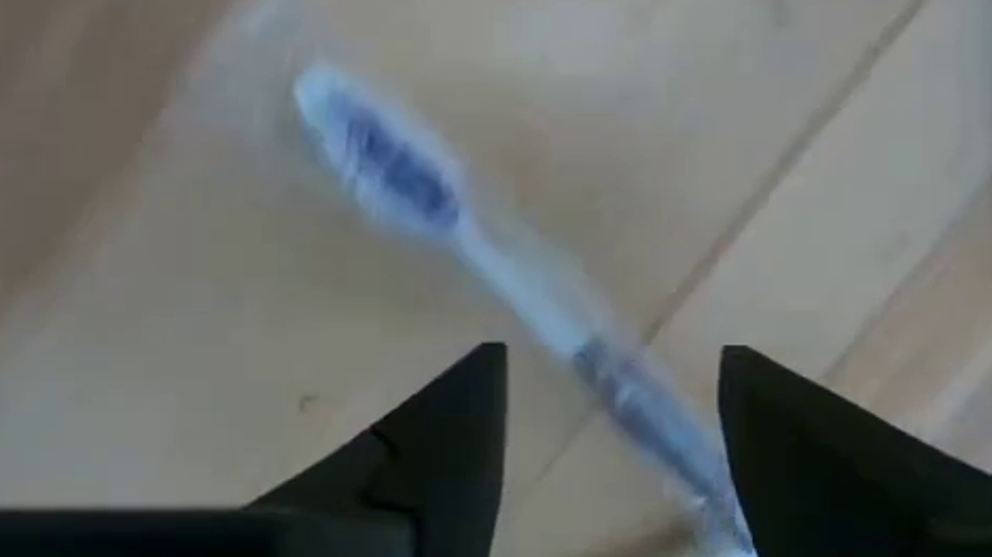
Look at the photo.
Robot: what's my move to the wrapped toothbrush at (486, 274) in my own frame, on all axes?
2.2 cm to the left, then 0.9 cm up, then 1.8 cm forward
